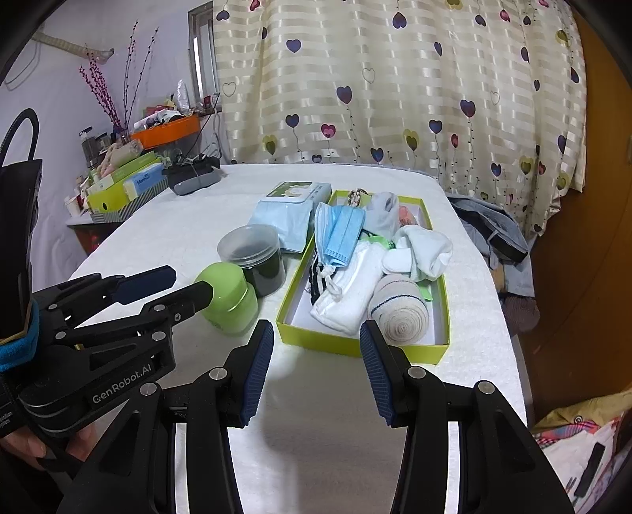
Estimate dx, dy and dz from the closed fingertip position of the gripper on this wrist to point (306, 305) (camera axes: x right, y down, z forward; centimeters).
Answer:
(-0.9, 0.5, 12.1)

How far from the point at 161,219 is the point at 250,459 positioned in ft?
1.638

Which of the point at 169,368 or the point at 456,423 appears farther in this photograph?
the point at 456,423

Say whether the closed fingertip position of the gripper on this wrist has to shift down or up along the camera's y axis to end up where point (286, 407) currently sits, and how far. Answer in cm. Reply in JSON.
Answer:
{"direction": "down", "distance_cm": 8.0}

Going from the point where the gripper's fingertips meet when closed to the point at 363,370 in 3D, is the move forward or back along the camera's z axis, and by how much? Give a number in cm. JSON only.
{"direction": "forward", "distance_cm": 6.6}

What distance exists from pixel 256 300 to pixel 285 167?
0.480 m

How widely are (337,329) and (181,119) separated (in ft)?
3.059

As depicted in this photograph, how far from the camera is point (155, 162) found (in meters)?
0.640

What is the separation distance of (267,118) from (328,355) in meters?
0.757

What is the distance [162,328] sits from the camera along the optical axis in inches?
4.05

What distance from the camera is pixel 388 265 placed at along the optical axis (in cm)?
23.7

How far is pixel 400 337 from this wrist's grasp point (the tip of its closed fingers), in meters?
0.072

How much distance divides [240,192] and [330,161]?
0.401m

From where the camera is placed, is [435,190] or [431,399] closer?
[431,399]

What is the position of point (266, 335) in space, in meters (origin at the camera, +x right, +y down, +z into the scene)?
(-0.022, 0.032, 0.107)

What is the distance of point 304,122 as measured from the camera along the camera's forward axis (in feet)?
2.268

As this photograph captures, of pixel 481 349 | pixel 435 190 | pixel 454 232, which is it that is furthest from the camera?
pixel 435 190

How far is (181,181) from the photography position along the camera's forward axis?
0.530m

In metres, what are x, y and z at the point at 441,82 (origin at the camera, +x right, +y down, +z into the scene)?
(0.383, -0.550, 0.500)

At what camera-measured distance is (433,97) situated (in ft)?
1.792

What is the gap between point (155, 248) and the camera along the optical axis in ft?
1.216

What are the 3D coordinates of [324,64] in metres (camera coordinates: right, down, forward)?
(0.034, -0.638, 0.579)

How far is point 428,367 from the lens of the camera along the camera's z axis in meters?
0.188

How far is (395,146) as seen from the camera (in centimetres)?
70.1

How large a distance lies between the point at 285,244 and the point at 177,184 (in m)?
0.429

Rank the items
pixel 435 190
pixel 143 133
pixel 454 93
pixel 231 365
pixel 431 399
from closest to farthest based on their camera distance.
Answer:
pixel 431 399, pixel 231 365, pixel 435 190, pixel 454 93, pixel 143 133

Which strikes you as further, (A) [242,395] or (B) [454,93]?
(B) [454,93]
